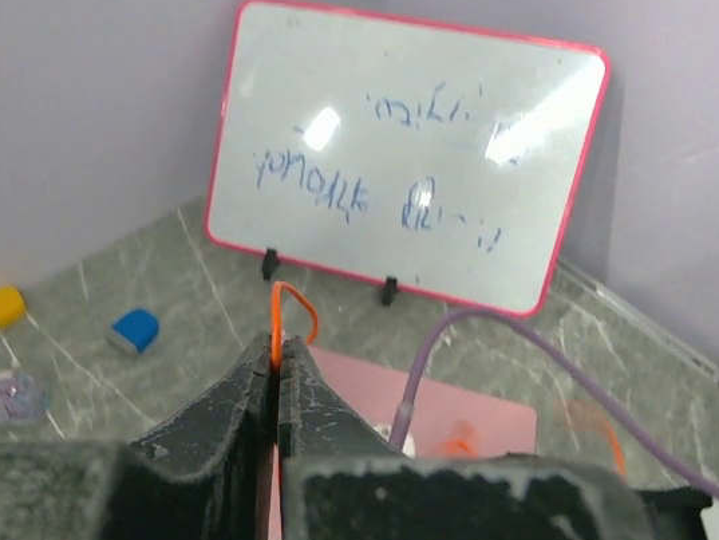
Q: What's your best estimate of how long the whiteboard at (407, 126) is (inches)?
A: I make the whiteboard at (407, 126) about 16.3 inches.
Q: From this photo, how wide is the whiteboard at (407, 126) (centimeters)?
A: My estimate is 29.4 centimeters.
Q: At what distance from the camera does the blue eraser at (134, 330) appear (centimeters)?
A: It's 66.0 centimeters away.
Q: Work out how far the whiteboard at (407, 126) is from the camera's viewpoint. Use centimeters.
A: 65.5 centimeters.
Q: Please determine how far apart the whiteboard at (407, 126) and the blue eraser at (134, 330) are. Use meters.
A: About 0.387 meters apart.
